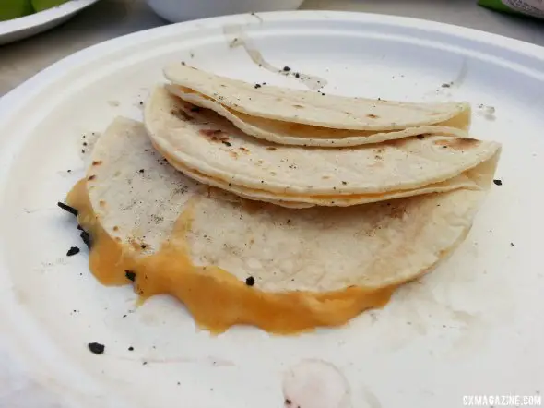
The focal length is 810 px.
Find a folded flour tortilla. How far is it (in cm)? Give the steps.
Location: (253, 240)
Edges: (79, 218), (433, 266)
Size in pixels = sqrt((433 - 79)**2 + (266 - 218)**2) = 357 px
Physical size ~ 12.8 cm
Depth = focal length * physical size / size in pixels = 810 * 12.8 / 357 = 29.0 cm
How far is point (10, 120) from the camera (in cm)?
34.1
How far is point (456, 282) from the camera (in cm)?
29.1
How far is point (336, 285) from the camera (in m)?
0.278
